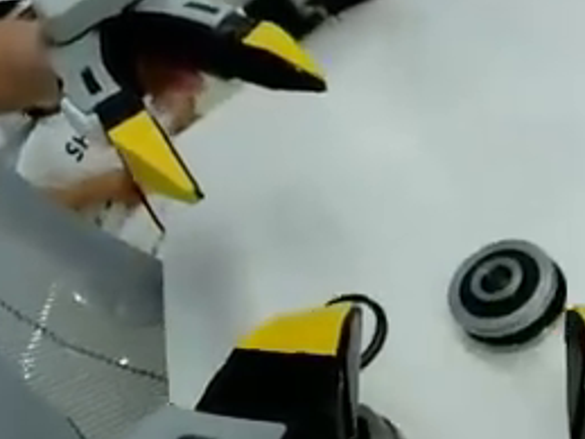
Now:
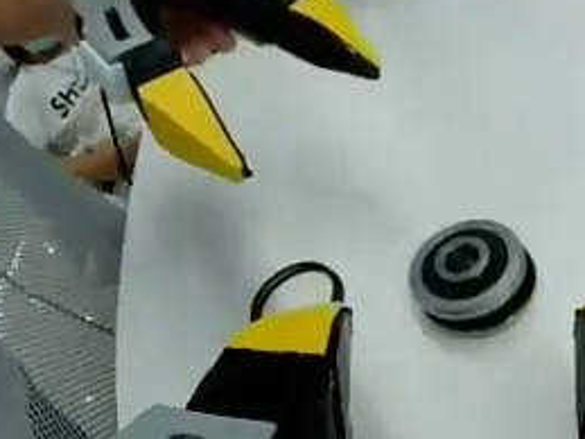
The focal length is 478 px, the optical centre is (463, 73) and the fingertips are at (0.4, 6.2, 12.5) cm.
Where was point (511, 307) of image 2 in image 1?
[545, 321]
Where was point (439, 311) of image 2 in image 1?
[478, 329]
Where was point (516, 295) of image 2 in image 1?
[548, 309]
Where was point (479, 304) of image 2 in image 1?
[516, 320]
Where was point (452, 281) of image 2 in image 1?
[488, 301]
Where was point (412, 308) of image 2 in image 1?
[453, 329]
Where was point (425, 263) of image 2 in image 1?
[462, 286]
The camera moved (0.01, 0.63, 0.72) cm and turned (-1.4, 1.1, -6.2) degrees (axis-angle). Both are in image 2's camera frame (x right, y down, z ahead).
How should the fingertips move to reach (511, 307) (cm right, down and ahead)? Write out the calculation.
Match in image 1: (545, 321)
Lens distortion: too large to triangulate
Depth by eye ~ 14.4 cm
Right of the camera ~ 1.6 cm
Down from the camera ~ 7.7 cm
Offset = (right, down, depth) - fingertips = (1.6, 7.7, 14.4) - (0.4, 6.2, 12.5) = (1.2, 1.5, 1.9) cm
Would closing now pinch that exact spot? no
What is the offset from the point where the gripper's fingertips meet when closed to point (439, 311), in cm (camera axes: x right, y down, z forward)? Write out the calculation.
Match in image 1: (478, 329)
Lens distortion: too large to triangulate
Depth by eye ~ 14.4 cm
Right of the camera ~ -0.8 cm
Down from the camera ~ 7.9 cm
Offset = (right, down, depth) - fingertips = (-0.8, 7.9, 14.4) - (0.4, 6.2, 12.5) = (-1.2, 1.7, 1.9) cm
Would closing now pinch that exact spot? no
